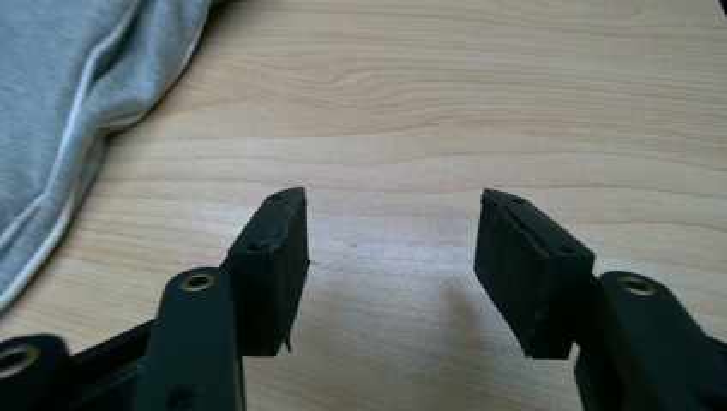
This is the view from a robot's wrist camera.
Which one is closer up, the surface at (571, 279) or the garment at (59, 95)?
A: the garment at (59, 95) B: the surface at (571, 279)
Answer: B
